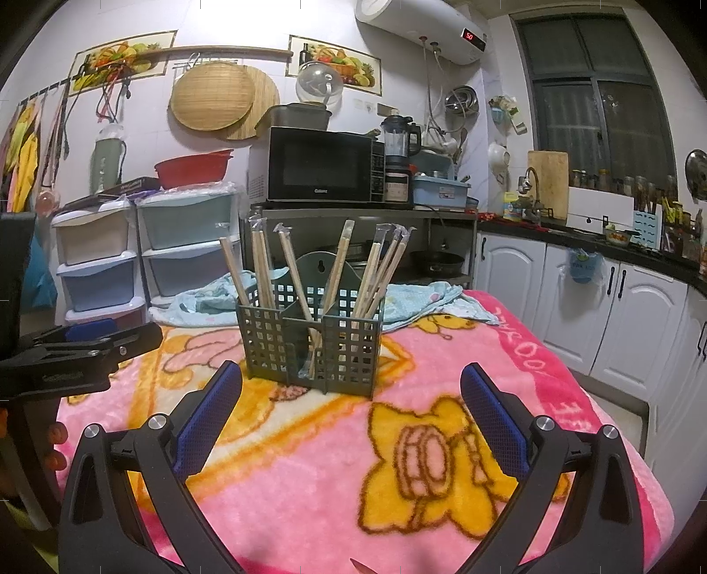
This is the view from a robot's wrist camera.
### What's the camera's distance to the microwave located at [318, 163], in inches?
33

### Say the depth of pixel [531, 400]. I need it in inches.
11

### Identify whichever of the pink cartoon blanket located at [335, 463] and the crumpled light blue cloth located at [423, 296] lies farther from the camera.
crumpled light blue cloth

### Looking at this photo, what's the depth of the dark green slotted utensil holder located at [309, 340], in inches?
12

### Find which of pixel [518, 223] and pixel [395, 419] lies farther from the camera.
pixel [518, 223]

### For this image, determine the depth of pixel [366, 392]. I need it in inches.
12

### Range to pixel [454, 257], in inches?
57

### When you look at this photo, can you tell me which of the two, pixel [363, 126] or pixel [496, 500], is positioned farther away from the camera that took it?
pixel [363, 126]

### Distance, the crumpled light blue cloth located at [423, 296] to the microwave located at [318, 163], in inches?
23

